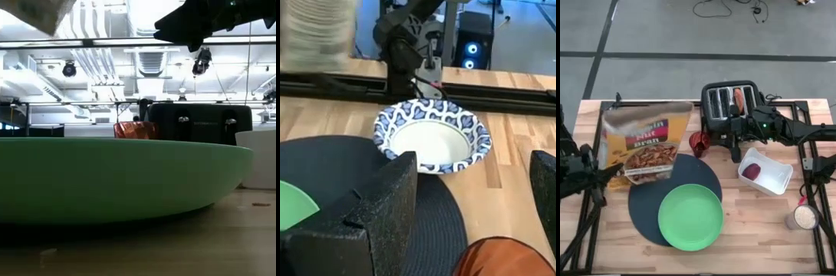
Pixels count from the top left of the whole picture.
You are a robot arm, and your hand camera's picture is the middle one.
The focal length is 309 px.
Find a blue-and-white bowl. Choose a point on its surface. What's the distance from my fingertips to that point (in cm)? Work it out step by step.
Where the fingertips would meet: pixel (480, 167), depth ~ 10.9 cm
Blue-and-white bowl: pixel (432, 139), depth ~ 53.5 cm
Ahead = object depth - fingertip depth = 53.5 - 10.9 = 42.6 cm
Right of the fingertips ~ -4.2 cm
Down from the fingertips ~ 2.5 cm
Straight-line distance = sqrt(ahead**2 + right**2 + down**2) = sqrt(42.6**2 + (-4.2)**2 + 2.5**2) = 42.9 cm
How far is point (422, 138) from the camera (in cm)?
53.3
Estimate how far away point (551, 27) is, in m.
3.840
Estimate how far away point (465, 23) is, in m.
2.134
